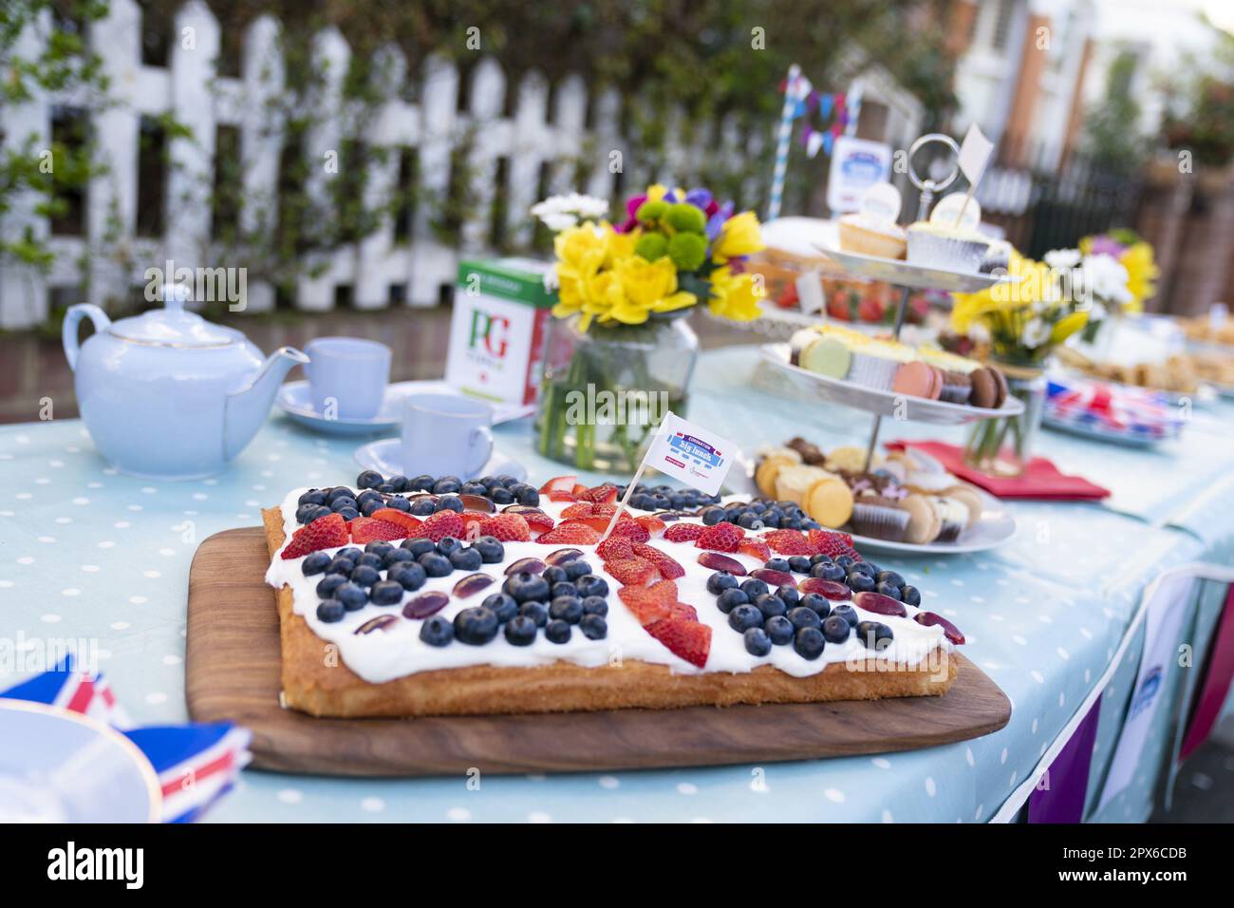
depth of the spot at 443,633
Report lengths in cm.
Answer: 82.2 cm
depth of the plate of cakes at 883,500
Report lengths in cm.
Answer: 113.9 cm
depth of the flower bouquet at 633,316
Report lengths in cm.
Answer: 118.1 cm
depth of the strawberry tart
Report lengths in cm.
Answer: 85.0 cm
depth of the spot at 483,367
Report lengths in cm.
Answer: 137.7 cm
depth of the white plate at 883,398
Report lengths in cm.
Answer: 115.5 cm
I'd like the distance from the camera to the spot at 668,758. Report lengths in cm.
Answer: 83.0 cm
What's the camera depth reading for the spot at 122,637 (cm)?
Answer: 87.8 cm
